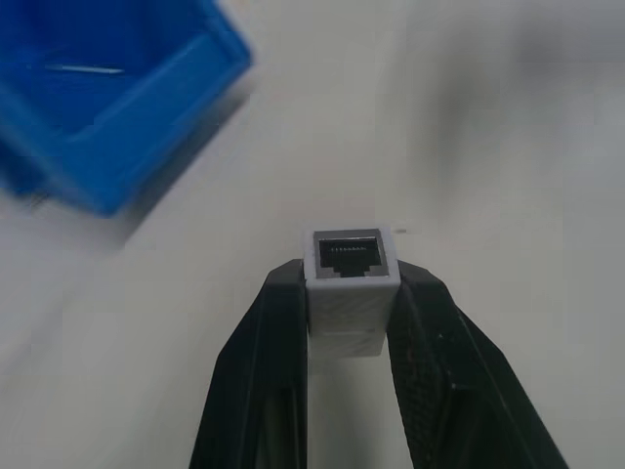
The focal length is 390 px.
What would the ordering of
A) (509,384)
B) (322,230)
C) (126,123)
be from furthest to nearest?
(126,123) > (322,230) > (509,384)

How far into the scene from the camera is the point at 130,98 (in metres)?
0.156

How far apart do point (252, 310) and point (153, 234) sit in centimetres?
10.8

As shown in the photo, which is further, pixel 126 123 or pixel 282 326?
pixel 126 123

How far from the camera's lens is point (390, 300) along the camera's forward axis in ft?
0.271

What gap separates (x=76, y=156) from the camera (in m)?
0.142

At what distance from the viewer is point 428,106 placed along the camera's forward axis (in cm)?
21.7

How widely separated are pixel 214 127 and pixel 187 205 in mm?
54

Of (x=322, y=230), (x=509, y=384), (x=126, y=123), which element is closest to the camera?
(x=509, y=384)

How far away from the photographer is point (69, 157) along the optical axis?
141 millimetres

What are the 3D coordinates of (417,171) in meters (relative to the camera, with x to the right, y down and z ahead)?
(0.051, -0.031, 0.186)

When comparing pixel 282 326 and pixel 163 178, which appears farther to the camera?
pixel 163 178

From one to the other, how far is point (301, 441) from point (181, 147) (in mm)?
167

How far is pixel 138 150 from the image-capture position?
0.517ft

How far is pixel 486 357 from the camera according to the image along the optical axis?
0.063 m

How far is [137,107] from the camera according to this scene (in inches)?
6.21

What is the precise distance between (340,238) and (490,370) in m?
0.040

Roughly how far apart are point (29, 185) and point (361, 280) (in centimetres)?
16.8

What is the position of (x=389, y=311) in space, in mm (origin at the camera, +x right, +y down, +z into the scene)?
(17, 17, 86)

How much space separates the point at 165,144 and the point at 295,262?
0.107m

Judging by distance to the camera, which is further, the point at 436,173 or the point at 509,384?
the point at 436,173

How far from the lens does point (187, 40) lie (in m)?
0.206

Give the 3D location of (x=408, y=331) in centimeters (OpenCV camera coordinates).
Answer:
(1.8, 1.8, 7.3)
